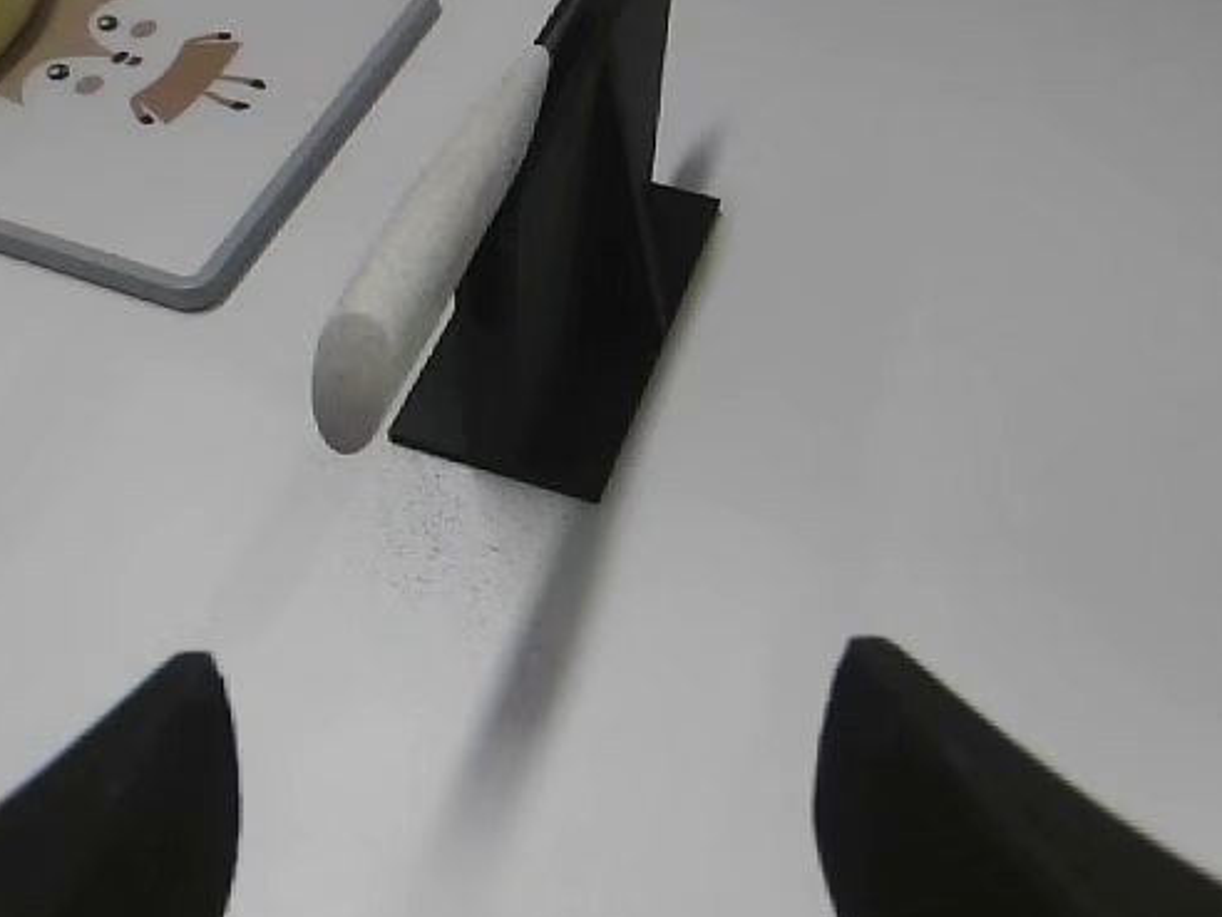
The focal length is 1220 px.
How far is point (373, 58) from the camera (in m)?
0.535
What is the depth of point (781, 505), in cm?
40.7
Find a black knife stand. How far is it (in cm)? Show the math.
Location: (527, 391)
Opposite edges: (497, 472), (667, 23)
Apparent span = √((667 - 497)² + (472 - 23)²) = 480 px
Real span ≈ 16.9 cm
Depth = focal length × real span / apparent span = 1220 × 16.9 / 480 = 43.0 cm
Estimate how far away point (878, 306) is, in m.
0.460
